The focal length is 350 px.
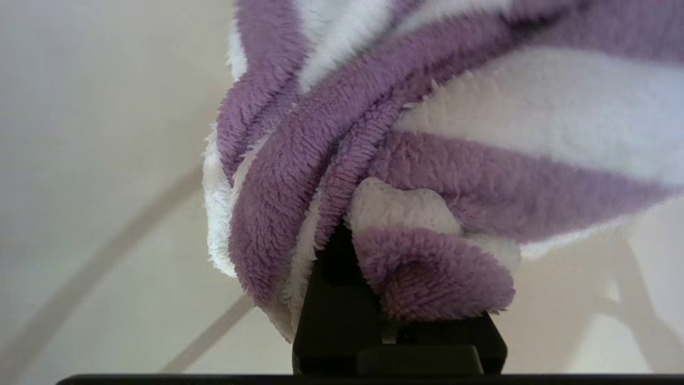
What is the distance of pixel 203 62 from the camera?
0.473ft

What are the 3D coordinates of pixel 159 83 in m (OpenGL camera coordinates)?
(-0.074, 0.046, -0.139)

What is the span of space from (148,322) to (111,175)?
56 millimetres

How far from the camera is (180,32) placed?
138 millimetres

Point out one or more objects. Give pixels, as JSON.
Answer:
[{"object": "towel", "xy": [406, 161]}]

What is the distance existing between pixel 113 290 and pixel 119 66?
0.083 m

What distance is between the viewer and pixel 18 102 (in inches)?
4.31

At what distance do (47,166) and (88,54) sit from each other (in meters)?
0.043

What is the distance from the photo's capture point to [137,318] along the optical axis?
12.7 cm

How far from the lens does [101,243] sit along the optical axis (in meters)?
0.122

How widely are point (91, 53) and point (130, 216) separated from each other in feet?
0.198

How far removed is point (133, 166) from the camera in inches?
5.21

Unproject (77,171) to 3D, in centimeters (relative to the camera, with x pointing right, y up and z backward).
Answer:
(-9.2, 0.9, -11.9)

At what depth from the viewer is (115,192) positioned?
127mm

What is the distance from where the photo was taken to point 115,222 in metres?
0.125
